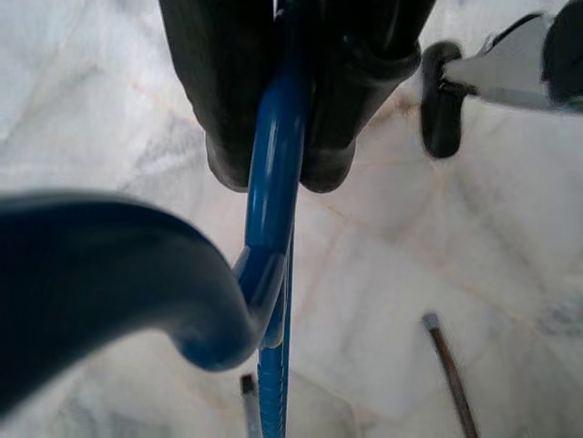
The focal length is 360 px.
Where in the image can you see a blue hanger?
(270,209)

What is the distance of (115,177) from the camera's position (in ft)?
2.004

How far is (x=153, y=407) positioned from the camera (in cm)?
65.7

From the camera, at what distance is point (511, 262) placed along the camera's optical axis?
2.067ft

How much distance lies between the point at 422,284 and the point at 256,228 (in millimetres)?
622

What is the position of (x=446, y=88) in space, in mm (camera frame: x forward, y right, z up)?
(561, 245, 216)

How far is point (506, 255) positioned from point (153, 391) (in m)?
0.677

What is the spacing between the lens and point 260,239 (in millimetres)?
68

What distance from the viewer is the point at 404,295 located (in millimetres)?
635

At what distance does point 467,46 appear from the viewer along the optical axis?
590 mm

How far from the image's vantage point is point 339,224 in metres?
0.624

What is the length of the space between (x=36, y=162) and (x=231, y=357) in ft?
2.273

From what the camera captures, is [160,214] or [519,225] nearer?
[160,214]

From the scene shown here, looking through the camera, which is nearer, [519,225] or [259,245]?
[259,245]

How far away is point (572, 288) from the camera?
2.084 ft

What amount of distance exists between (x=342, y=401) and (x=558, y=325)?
0.414 m

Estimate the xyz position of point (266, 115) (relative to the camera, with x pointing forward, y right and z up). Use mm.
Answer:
(65, -4, 20)
